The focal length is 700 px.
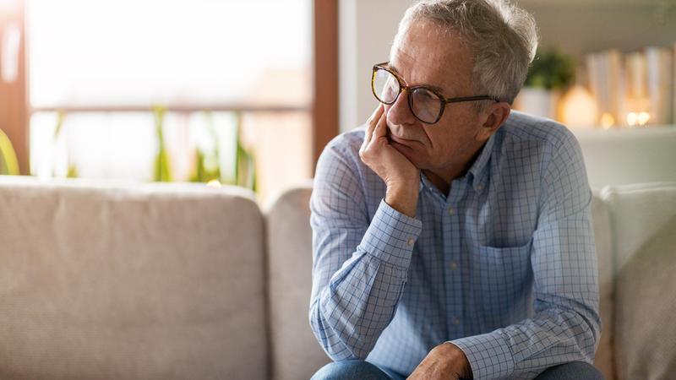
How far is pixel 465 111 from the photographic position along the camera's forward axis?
4.47 feet

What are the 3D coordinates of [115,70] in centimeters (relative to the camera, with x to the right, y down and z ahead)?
(-102, -55, 323)

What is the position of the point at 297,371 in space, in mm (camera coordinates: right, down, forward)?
(-96, 431, 1671)

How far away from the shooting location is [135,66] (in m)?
3.22

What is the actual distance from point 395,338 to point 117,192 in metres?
0.77

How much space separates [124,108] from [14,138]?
0.50 meters

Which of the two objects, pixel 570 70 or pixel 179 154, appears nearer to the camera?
pixel 570 70

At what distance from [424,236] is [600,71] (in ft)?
4.88

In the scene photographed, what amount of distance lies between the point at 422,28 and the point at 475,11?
114mm

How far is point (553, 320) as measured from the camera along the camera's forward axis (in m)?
1.31

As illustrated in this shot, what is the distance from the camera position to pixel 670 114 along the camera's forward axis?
78.8 inches

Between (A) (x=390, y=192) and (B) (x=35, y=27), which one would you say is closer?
(A) (x=390, y=192)

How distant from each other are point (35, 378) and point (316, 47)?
71.2 inches

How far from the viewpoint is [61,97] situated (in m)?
3.25

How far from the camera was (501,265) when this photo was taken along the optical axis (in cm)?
145

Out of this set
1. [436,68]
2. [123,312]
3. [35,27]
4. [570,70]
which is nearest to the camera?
[436,68]

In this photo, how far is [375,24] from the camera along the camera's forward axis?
270 centimetres

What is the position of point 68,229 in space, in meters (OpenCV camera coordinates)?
(-0.65, 0.09, 1.68)

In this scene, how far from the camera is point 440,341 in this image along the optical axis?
1.49 meters

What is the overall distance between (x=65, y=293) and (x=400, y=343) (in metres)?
0.80

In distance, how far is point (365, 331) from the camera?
1.30m

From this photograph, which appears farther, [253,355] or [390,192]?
[253,355]

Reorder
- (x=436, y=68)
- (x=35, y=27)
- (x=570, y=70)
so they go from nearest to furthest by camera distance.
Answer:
(x=436, y=68)
(x=570, y=70)
(x=35, y=27)
